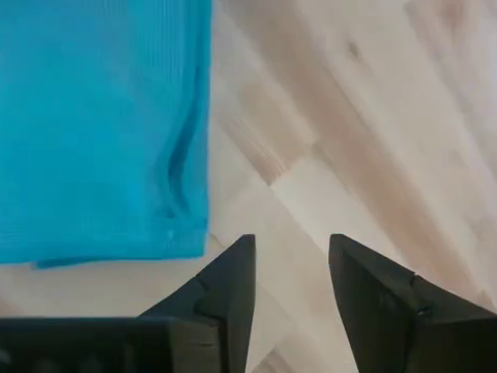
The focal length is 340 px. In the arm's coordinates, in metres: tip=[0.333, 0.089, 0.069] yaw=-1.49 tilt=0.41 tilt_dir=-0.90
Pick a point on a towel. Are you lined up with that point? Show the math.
Towel: at (88, 67)
Where the gripper would land: (226, 200)
Error right in the image ≈ -0.068 m
Error up in the image ≈ 0.068 m
Image right, in the arm's axes = (cos(yaw), sin(yaw)) = (cos(-1.49), sin(-1.49)) = (0.081, -0.997)
Image up, in the arm's axes = (-sin(yaw), cos(yaw)) = (0.997, 0.081)
Move = error right × image right + error up × image up = -0.068 × (0.081, -0.997) + 0.068 × (0.997, 0.081) = (0.062, 0.073) m
Goal = tip + move = (0.333, 0.089) + (0.062, 0.073) = (0.395, 0.162) m
Length of the move = √(0.062² + 0.073²) = 0.096 m
Lined up (within 0.02 m)? 0.096 ≥ 0.02, so no
